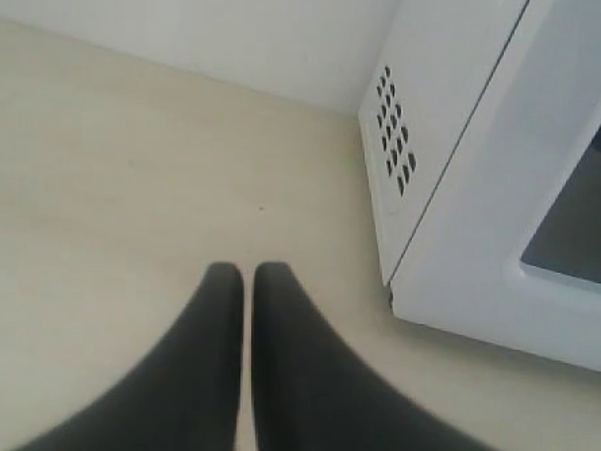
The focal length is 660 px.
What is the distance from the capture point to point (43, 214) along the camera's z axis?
0.422 meters

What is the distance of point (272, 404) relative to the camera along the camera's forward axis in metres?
0.085

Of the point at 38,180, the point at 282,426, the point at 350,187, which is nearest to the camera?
the point at 282,426

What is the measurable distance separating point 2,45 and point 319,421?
0.620 metres

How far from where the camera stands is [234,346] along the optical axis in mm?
87

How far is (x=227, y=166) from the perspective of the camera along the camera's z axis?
53.3 cm

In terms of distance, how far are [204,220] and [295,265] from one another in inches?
2.81

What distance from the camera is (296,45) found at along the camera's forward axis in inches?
24.47

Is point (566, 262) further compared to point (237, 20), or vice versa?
point (237, 20)

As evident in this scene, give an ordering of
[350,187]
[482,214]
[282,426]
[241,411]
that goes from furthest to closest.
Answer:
[350,187]
[482,214]
[241,411]
[282,426]

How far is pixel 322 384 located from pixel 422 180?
359 millimetres

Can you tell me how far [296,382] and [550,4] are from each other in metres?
0.282

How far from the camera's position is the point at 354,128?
0.659 metres

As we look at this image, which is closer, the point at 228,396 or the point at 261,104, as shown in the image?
the point at 228,396

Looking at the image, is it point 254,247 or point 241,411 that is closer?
point 241,411

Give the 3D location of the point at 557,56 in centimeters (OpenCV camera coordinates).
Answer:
(12.0, -8.0, 31.8)

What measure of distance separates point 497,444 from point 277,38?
397 mm

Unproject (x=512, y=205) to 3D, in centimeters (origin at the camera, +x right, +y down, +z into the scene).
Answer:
(11.3, -1.1, 36.7)

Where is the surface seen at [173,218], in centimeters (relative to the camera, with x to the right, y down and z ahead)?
(-8.9, -0.5, 46.0)

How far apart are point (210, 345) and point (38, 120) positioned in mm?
474

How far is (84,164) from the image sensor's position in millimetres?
480

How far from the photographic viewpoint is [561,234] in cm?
38.5

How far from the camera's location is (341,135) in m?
0.637
